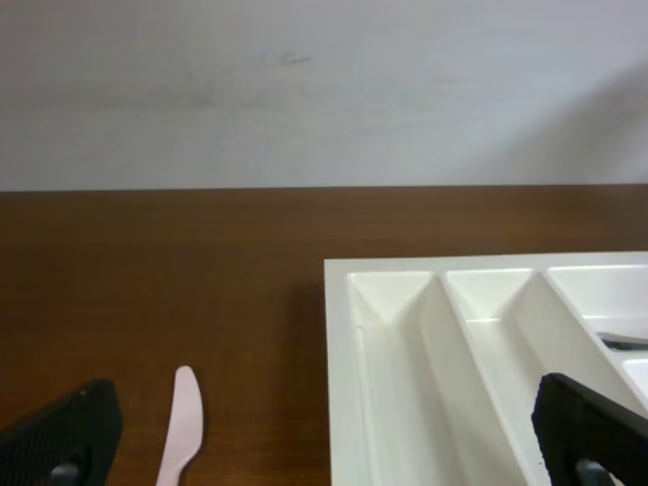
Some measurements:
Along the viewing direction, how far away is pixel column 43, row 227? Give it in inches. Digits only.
21.1
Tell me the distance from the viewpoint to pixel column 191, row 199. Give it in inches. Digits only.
23.5
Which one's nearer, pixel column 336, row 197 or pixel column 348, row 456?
pixel column 348, row 456
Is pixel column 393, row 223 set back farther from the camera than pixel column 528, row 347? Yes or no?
Yes.
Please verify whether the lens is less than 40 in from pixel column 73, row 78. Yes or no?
Yes.
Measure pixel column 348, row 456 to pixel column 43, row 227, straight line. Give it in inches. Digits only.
19.5
